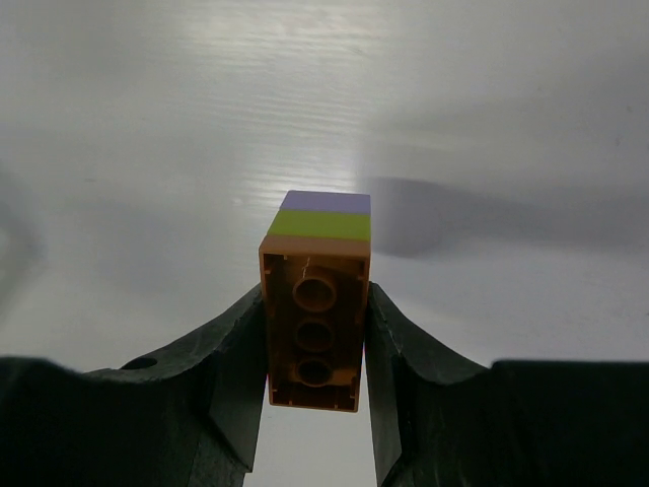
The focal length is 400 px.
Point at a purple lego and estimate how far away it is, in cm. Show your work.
Location: (355, 203)
Edges: (284, 199), (369, 204)
Size in pixels = √((369 - 284)² + (204 - 199)²) = 85 px
Real size ≈ 3.2 cm
Depth = focal length · real size / size in pixels = 400 · 3.2 / 85 = 15.1 cm
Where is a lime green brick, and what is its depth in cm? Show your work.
Location: (291, 222)
Edges: (272, 221), (371, 227)
Size in pixels = √((371 - 272)² + (227 - 221)²) = 99 px
Real size ≈ 3.3 cm
Depth = focal length · real size / size in pixels = 400 · 3.3 / 99 = 13.3 cm
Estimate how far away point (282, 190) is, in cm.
20.9
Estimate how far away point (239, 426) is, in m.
0.095
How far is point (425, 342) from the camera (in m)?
0.090
